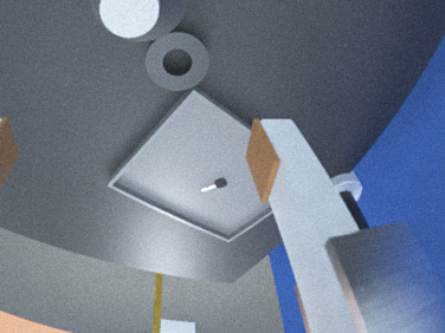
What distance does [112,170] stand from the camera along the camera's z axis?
40.9 centimetres

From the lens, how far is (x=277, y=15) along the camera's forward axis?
0.959 feet

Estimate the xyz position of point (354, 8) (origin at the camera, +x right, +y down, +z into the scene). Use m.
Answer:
(0.171, -0.179, 0.297)

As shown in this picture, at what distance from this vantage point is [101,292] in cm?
232.8

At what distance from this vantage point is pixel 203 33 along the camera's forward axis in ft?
0.964

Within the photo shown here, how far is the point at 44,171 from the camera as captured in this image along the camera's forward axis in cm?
39.5

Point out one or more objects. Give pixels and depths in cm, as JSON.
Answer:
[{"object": "key", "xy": [217, 183], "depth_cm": 44.6}]

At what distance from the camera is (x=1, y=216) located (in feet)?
1.519

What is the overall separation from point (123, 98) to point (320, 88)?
0.254 meters

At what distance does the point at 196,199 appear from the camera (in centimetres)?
47.0

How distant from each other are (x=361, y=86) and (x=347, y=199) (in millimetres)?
193

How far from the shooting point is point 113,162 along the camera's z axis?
15.68 inches

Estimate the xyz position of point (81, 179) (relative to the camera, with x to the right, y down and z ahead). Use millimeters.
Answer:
(-216, 26, 415)
